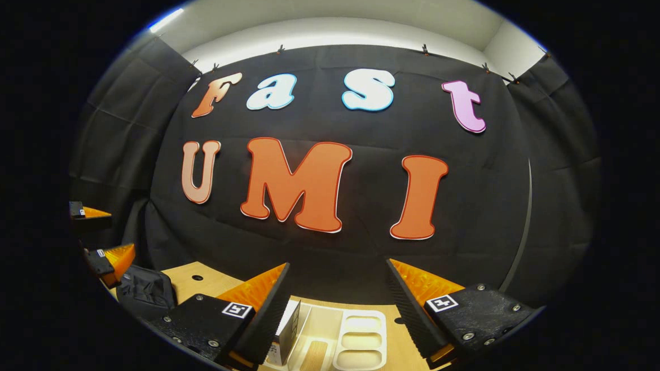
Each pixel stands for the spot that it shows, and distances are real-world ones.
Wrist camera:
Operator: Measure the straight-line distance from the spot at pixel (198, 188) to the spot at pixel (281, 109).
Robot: Approx. 52.1 centimeters.
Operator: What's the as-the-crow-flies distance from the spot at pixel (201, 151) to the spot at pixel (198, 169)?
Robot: Approx. 9.5 centimeters.
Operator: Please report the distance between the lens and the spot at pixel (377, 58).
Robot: Approx. 57.7 centimeters.
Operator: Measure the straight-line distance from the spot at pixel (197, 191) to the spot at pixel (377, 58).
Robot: Approx. 102.7 centimeters.
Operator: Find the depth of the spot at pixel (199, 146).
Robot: Approx. 65.0 centimeters.
